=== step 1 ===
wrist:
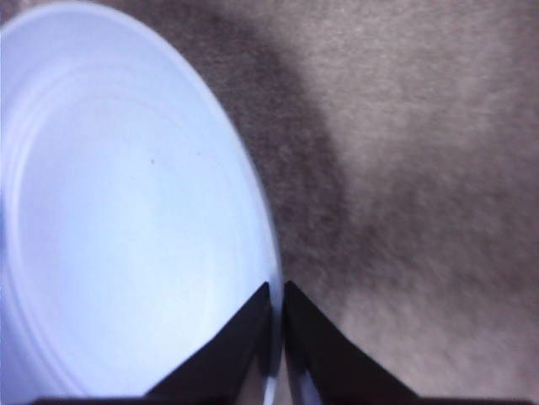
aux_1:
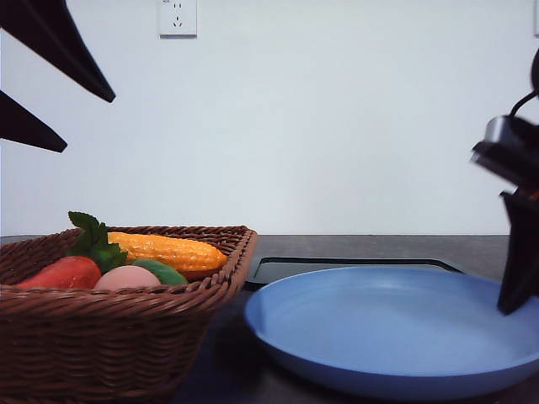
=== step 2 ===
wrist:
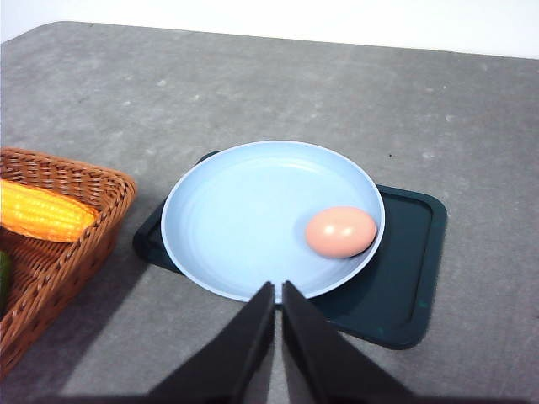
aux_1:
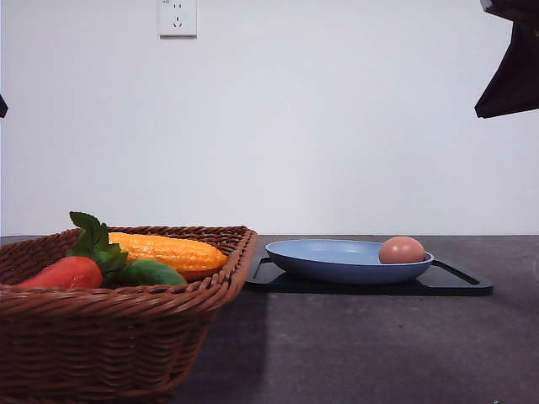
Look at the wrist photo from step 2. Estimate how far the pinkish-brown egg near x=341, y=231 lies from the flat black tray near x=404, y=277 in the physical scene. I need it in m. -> Best guess: 0.067 m.
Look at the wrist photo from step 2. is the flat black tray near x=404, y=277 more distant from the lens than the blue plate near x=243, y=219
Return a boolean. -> False
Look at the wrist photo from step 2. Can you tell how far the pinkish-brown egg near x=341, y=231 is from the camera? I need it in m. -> That's 0.302 m.
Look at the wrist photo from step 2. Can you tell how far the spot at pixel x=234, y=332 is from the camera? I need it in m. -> Its depth is about 0.088 m.
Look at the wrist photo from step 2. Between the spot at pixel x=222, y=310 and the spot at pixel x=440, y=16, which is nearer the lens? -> Looks like the spot at pixel x=222, y=310.
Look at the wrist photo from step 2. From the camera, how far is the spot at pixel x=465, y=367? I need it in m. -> Roughly 0.264 m.
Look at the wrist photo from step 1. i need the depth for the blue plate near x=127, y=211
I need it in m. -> Around 0.160 m.
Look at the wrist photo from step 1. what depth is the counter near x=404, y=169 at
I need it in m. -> I'd estimate 0.118 m.
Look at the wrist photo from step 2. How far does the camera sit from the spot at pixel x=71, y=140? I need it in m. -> 0.495 m.
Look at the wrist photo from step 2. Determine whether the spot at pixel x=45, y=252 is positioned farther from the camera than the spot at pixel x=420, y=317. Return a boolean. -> True
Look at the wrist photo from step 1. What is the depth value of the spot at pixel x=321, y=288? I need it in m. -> I'd estimate 0.134 m.
